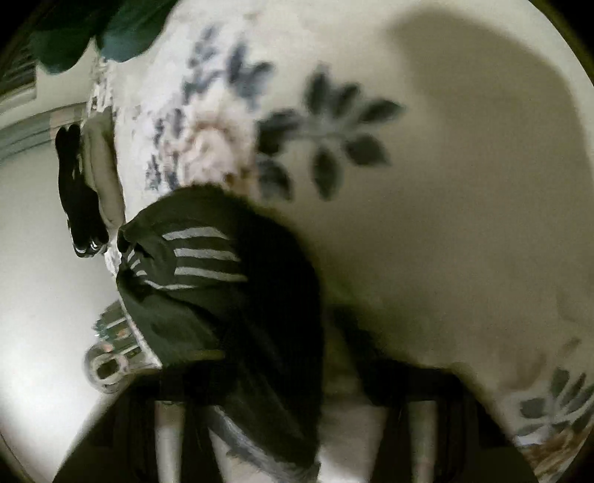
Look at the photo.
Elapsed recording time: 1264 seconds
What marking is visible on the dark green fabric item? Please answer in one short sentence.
The dark green fabric item bears pale, roughly parallel stripes.
Looking from the camera, how much further away is the surface at 125,333 than the cream floral bedsheet at 446,223? Give it in cm. Answer in a sentence.
The surface at 125,333 sits 128.6 centimeters further back.
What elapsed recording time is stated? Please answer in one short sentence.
The stated elapsed recording time is 1264 seconds.
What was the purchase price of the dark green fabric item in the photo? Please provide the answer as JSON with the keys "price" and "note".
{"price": null, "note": "The purchase price cannot be determined from the photo."}
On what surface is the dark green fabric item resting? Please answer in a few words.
A cream floral bedsheet.
farther from camera: the surface at 236,197 or the surface at 364,171? Answer in a sentence.
The surface at 236,197 is the more distant one.
How distant is the surface at 236,197 from the cream floral bedsheet at 446,223? Give it in cm. Tell me briefly.
Close to 11.5 centimeters.
